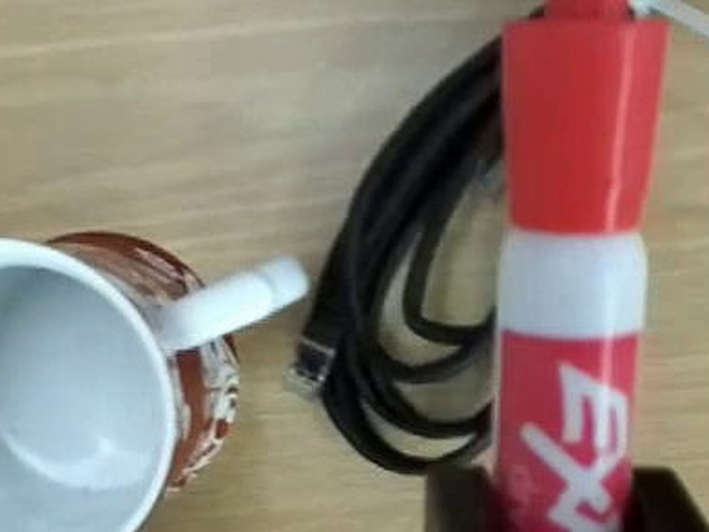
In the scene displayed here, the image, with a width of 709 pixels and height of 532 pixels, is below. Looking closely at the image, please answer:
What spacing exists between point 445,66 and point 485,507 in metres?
0.276

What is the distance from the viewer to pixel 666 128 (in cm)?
40.9

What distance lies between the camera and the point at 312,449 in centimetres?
42.1

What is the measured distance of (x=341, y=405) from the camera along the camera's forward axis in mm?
410

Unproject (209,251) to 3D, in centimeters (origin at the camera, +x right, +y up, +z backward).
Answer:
(-4.6, 0.4, -42.4)

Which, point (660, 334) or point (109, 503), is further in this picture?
point (660, 334)

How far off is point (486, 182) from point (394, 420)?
76mm

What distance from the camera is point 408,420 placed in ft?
1.323

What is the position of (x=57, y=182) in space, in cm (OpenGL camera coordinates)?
(-9.6, 2.6, -42.9)

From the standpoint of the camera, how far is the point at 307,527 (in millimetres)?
423

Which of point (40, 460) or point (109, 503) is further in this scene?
point (40, 460)

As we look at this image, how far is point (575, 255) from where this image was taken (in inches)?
5.88

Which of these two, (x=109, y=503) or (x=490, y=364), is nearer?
(x=109, y=503)

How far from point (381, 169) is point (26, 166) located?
0.121 m

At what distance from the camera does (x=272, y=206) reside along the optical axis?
1.383 feet

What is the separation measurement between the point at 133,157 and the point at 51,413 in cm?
8.6

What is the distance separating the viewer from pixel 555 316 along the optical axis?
5.93 inches

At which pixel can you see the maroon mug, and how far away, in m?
[42,407], 0.421 m
